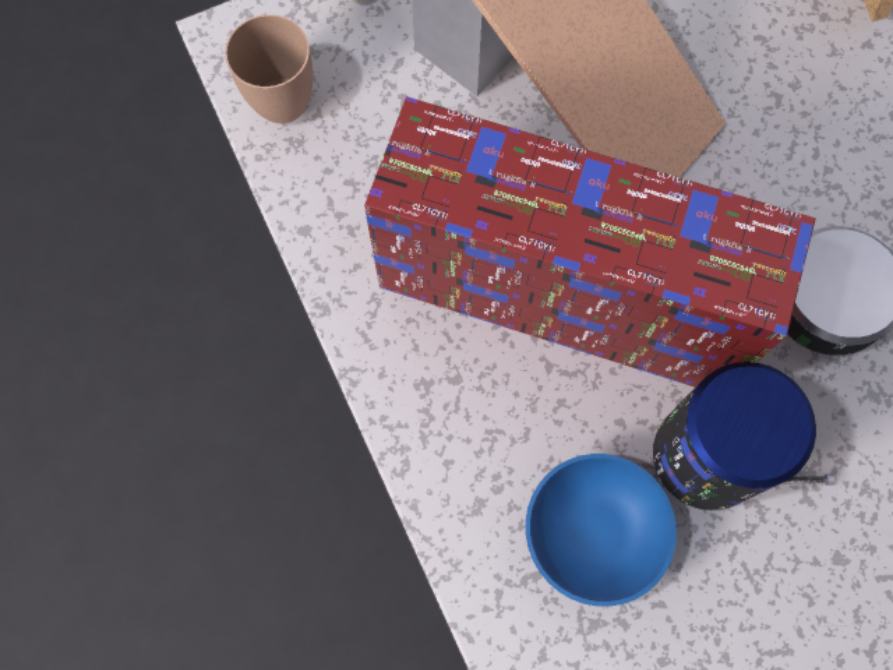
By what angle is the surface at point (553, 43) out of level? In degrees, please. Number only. 37
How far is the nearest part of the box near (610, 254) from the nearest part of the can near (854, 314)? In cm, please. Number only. 1.5
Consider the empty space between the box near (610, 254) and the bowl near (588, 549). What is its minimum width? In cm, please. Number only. 6.9
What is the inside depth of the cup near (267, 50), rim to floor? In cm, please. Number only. 6.6
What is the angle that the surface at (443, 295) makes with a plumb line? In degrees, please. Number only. 0
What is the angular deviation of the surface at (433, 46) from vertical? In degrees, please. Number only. 0
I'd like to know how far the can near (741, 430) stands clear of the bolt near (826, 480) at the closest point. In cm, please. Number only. 1.3
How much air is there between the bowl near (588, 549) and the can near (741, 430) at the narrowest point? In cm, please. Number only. 0.9
